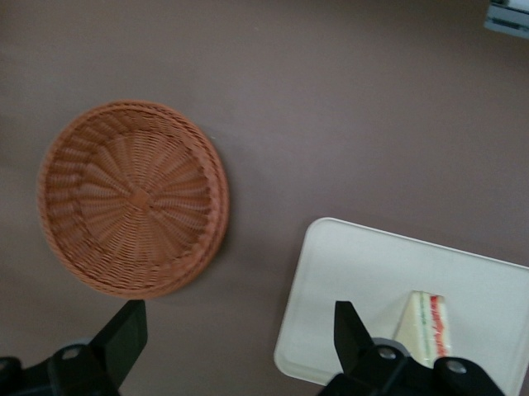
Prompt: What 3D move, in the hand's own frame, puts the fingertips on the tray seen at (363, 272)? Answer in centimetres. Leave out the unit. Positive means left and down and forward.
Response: [-16.5, 11.3, 32.3]

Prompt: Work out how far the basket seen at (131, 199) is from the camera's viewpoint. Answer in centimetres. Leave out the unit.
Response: 51.2

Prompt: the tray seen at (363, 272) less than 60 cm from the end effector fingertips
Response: Yes

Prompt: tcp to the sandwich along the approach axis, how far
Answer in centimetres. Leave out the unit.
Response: 27.1

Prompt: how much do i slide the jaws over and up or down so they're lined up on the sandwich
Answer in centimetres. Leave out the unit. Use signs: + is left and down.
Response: [-25.2, 17.5]

